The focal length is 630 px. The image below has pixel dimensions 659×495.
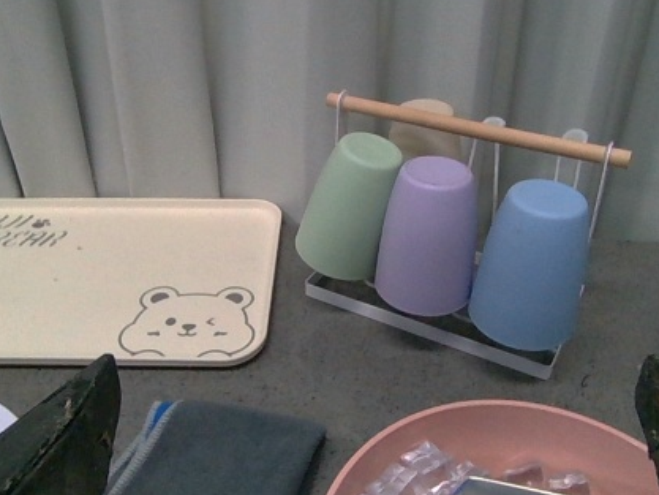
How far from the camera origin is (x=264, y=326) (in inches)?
21.59

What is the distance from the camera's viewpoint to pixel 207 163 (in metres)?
0.71

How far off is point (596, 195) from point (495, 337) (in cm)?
14.4

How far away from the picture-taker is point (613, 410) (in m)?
0.48

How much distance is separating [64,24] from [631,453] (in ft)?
2.03

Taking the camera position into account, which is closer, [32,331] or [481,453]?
[481,453]

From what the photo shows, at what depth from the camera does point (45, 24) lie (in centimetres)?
60.4

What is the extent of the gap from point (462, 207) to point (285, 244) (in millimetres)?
274

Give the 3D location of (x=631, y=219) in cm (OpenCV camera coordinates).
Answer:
(34.1, -3.3, 71.7)

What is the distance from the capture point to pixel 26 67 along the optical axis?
615 millimetres

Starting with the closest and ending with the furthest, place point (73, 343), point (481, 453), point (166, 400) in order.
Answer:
point (481, 453) < point (166, 400) < point (73, 343)

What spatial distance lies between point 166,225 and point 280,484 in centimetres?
38.0

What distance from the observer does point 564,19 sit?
1.997 feet

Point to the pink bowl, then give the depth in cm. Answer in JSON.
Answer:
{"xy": [519, 410], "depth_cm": 34.6}

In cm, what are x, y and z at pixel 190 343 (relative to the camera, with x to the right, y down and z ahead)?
(-11.8, 8.1, 53.2)

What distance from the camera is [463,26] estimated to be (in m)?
0.59

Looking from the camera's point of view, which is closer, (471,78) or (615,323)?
(615,323)

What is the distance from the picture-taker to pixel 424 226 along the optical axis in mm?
454
